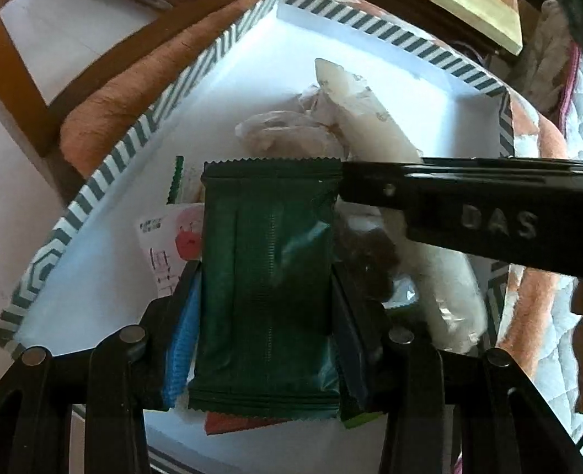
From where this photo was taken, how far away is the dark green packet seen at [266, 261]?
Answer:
11.4 centimetres
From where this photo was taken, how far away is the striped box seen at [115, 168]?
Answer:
15.9 centimetres
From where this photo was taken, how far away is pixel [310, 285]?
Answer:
11.3 centimetres
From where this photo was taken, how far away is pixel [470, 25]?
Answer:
40.5 centimetres
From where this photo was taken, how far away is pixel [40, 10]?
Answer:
81.6 centimetres
